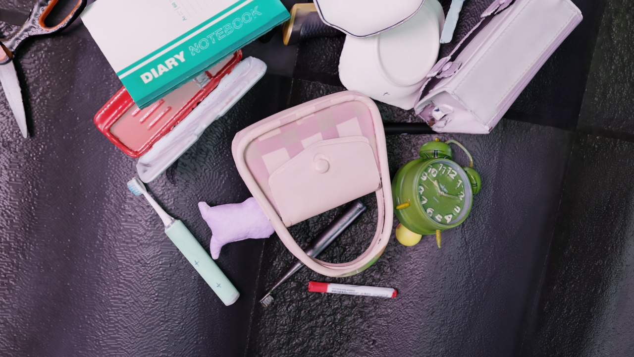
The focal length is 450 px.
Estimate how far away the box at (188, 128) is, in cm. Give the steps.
Edge pixels: (139, 177), (264, 62)
Actual size across the line of sight ~ 20.6 cm
Apparent size = sqrt((264 - 139)**2 + (177 - 62)**2) = 170 px
Distance = focal length * actual size / apparent size = 450 * 20.6 / 170 = 54.5 cm
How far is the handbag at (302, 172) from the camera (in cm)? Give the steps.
Edge pixels: (336, 92), (334, 276)
Actual size across the line of sight ~ 24.5 cm
Apparent size = sqrt((336 - 334)**2 + (276 - 92)**2) = 184 px
Distance = focal length * actual size / apparent size = 450 * 24.5 / 184 = 59.9 cm
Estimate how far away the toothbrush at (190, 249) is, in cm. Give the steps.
Edge pixels: (133, 177), (234, 302)
Actual size across the line of sight ~ 22.1 cm
Apparent size = sqrt((234 - 133)**2 + (302 - 177)**2) = 161 px
Distance = focal length * actual size / apparent size = 450 * 22.1 / 161 = 61.8 cm
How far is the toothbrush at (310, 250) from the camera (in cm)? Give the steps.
Edge pixels: (362, 201), (260, 303)
Actual size across the line of sight ~ 21.3 cm
Apparent size = sqrt((362 - 260)**2 + (303 - 201)**2) = 144 px
Distance = focal length * actual size / apparent size = 450 * 21.3 / 144 = 66.6 cm
